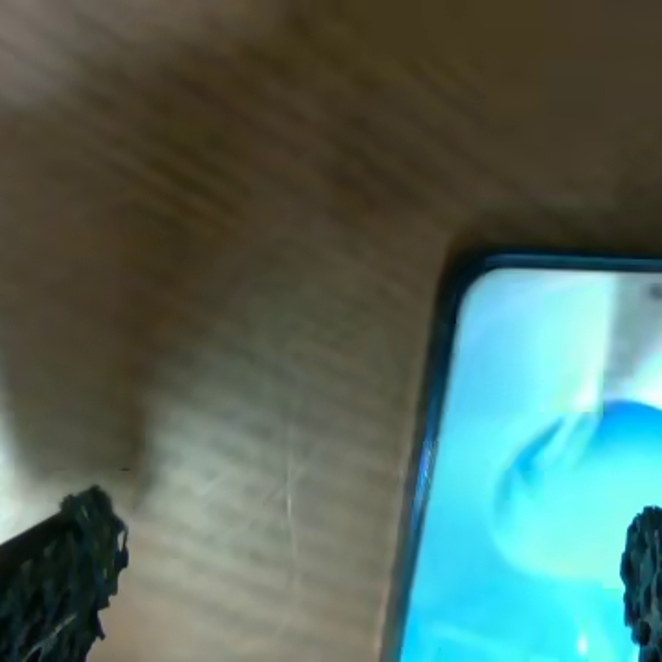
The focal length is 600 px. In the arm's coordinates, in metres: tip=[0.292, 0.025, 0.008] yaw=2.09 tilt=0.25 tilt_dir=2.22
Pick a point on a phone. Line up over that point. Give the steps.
Phone: at (615, 365)
Going straight down, the gripper lands at: (342, 466)
Error right in the picture ≈ 0.047 m
Error up in the picture ≈ 0.022 m
Picture right, in the arm's axes = (cos(yaw), sin(yaw)) = (cos(2.09), sin(2.09)) = (-0.496, 0.868)
Picture up, in the arm's axes = (-sin(yaw), cos(yaw)) = (-0.868, -0.496)
Move = error right × picture right + error up × picture up = 0.047 × (-0.496, 0.868) + 0.022 × (-0.868, -0.496) = (-0.042, 0.030) m
New position = tip + move = (0.292, 0.025) + (-0.042, 0.030) = (0.250, 0.055) m
Distance to move = √((-0.042)² + 0.030²) = 0.052 m
Lined up before moving (within 0.02 m)? 0.052 ≥ 0.02, so no
